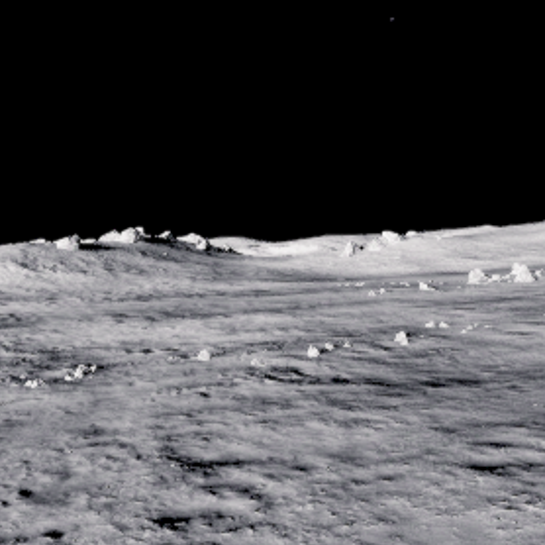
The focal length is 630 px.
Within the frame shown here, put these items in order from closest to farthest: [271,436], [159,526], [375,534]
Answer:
[375,534]
[159,526]
[271,436]

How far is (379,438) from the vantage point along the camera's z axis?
10.0 meters

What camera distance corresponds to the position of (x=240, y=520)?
23.6 ft

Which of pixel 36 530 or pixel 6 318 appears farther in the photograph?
pixel 6 318

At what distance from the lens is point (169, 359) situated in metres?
22.4

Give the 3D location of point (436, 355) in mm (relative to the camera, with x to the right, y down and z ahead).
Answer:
(4811, 2493, 17802)

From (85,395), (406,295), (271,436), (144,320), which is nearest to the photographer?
(271,436)

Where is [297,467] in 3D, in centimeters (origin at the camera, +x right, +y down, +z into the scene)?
(38, 286, 893)

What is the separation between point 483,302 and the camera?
111 ft

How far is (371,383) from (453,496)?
747 cm

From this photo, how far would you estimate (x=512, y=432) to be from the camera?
9.62 metres

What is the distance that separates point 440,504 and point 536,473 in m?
1.60

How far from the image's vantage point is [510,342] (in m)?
19.2

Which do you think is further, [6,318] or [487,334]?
[6,318]

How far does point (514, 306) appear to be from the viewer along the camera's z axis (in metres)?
30.4

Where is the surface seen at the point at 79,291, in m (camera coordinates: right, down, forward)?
(-19.42, 2.24, 65.83)

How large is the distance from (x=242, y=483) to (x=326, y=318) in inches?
919

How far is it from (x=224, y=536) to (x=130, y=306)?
42113 mm

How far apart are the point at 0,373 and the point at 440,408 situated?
17366 mm

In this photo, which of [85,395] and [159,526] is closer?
[159,526]

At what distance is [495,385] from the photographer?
1320cm

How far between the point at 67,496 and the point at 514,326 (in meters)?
18.7

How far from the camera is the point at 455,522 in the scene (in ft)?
21.3
